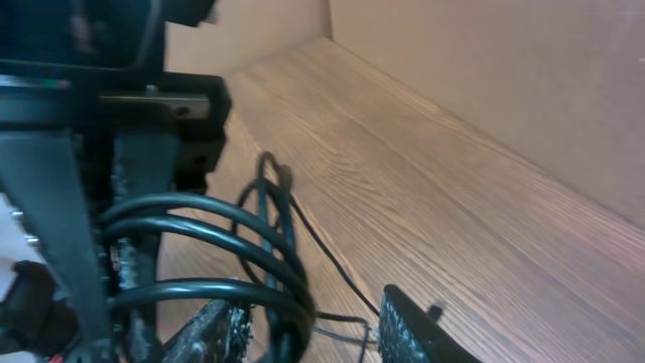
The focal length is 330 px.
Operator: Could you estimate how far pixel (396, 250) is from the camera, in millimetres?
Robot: It's 502 millimetres away.
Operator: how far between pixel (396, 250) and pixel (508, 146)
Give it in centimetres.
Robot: About 31.1 centimetres.
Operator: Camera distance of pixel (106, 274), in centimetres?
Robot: Pixel (106, 274) sits about 9.4 centimetres away.
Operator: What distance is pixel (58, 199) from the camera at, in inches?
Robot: That's 3.6 inches.
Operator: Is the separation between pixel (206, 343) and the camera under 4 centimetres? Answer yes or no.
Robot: No.
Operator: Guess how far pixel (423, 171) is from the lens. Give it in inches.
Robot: It's roughly 23.6 inches from the lens.
